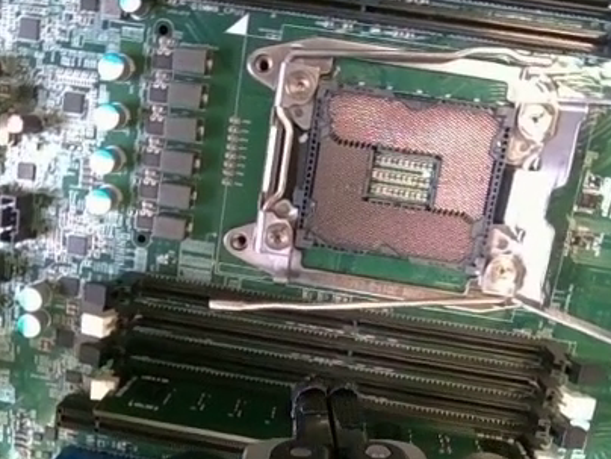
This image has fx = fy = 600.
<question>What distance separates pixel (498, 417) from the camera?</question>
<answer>In camera coordinates, pixel (498, 417) has a depth of 7.6 inches.</answer>
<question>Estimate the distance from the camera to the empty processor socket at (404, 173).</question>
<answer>The z-distance from the camera to the empty processor socket at (404, 173) is 7.3 inches.</answer>
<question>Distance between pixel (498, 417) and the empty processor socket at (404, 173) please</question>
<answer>The straight-line distance between pixel (498, 417) and the empty processor socket at (404, 173) is 3.3 inches.</answer>
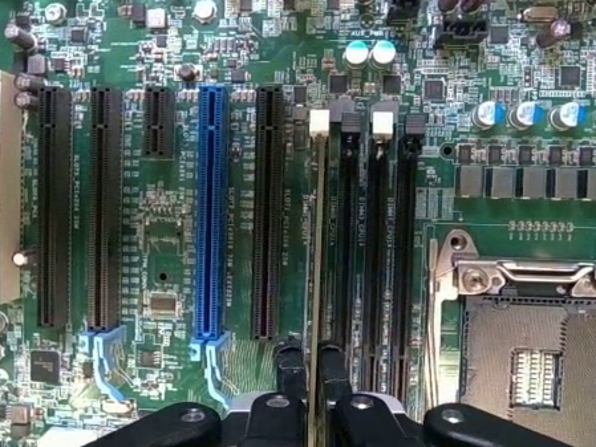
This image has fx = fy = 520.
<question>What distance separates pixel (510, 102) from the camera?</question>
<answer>In camera coordinates, pixel (510, 102) has a depth of 7.3 inches.</answer>
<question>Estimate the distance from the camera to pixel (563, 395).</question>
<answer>The z-distance from the camera to pixel (563, 395) is 7.4 inches.</answer>
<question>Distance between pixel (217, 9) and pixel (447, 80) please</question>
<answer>The straight-line distance between pixel (217, 9) and pixel (447, 80) is 3.4 inches.</answer>
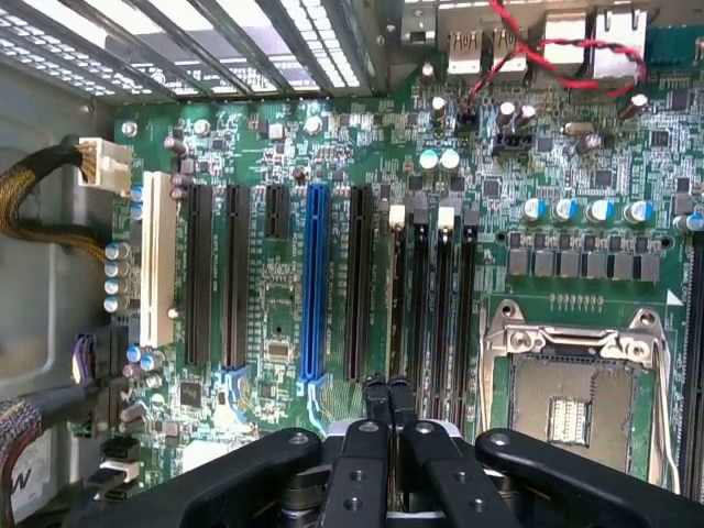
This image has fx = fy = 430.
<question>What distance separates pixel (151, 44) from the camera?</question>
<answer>In camera coordinates, pixel (151, 44) has a depth of 6.3 inches.</answer>
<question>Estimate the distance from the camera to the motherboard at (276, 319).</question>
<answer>The z-distance from the camera to the motherboard at (276, 319) is 8.4 inches.</answer>
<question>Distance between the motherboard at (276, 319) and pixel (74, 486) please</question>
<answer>The straight-line distance between the motherboard at (276, 319) and pixel (74, 486) is 5.7 inches.</answer>
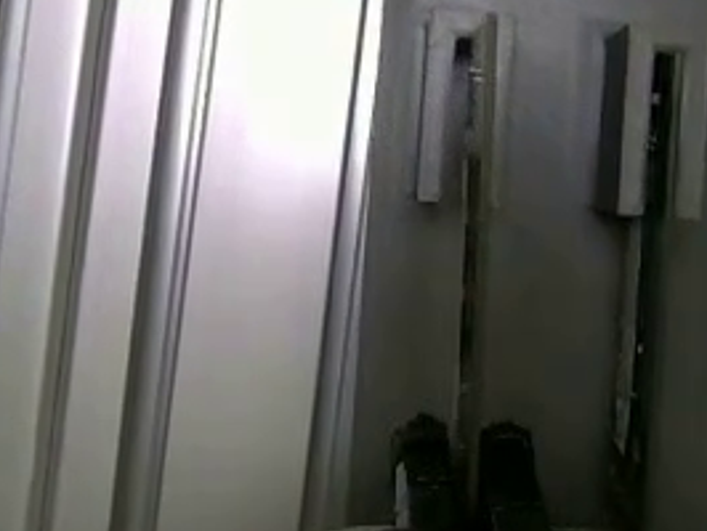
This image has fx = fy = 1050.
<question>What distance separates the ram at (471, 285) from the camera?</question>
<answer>In camera coordinates, the ram at (471, 285) has a depth of 8.3 inches.</answer>
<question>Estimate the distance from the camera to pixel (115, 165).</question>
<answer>The z-distance from the camera to pixel (115, 165) is 8.6 inches.</answer>
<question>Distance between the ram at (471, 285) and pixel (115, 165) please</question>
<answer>The straight-line distance between the ram at (471, 285) and pixel (115, 165) is 3.0 inches.</answer>
